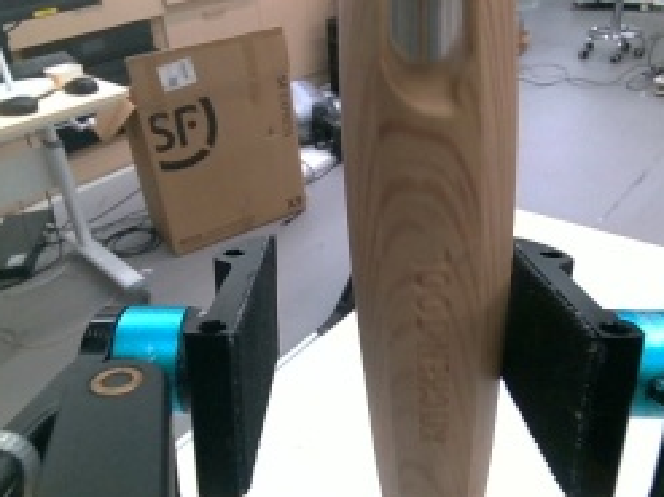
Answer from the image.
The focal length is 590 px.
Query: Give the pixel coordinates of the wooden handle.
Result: x=428, y=269
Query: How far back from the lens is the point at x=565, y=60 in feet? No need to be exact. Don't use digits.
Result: twelve feet
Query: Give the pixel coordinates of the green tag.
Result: not in this picture
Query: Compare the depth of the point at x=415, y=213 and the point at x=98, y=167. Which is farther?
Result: the point at x=98, y=167
